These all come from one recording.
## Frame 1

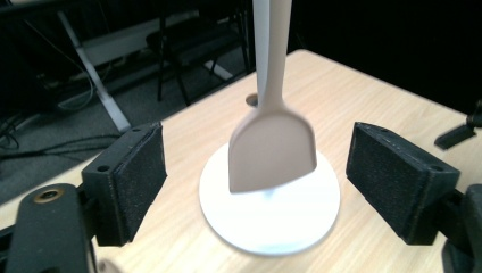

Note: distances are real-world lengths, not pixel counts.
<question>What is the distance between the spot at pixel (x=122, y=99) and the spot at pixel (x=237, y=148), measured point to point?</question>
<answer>about 1653 millimeters</answer>
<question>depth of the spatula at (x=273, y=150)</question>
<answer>about 241 millimeters</answer>
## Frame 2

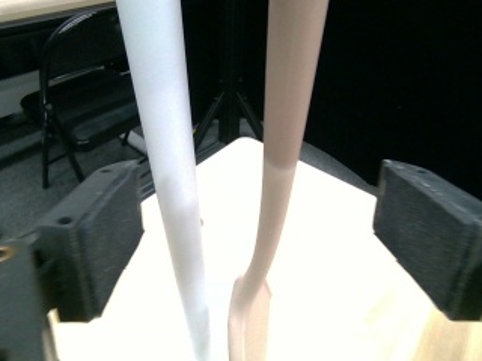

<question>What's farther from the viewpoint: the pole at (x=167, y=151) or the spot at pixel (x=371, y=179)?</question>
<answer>the spot at pixel (x=371, y=179)</answer>
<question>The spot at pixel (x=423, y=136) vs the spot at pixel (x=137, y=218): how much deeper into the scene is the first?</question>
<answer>about 1017 millimeters</answer>
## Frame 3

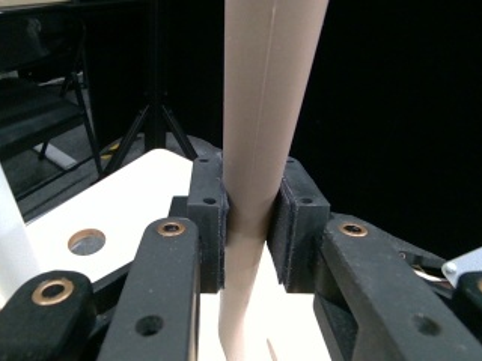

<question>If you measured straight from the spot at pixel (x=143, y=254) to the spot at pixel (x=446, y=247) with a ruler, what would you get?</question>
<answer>about 1333 millimeters</answer>
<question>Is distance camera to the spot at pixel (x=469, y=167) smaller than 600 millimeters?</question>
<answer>no</answer>
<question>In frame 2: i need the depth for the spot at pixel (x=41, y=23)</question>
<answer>about 830 millimeters</answer>
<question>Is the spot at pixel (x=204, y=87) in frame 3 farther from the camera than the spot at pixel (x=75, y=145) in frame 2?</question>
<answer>yes</answer>
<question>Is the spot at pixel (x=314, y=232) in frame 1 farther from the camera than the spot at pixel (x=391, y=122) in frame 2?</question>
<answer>no</answer>
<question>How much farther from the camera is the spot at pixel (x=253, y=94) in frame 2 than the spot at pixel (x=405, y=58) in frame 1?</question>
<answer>453 millimeters</answer>
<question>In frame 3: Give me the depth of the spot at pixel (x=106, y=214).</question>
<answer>about 479 millimeters</answer>
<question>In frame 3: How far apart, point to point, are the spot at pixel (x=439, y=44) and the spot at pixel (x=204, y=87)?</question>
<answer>about 863 millimeters</answer>
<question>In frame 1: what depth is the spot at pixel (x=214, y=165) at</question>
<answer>about 405 millimeters</answer>
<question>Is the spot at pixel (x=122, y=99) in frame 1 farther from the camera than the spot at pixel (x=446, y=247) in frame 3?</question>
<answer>yes</answer>
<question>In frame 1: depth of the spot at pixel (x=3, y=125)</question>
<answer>about 1487 millimeters</answer>
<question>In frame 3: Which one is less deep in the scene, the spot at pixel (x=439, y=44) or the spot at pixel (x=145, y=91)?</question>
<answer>the spot at pixel (x=439, y=44)</answer>
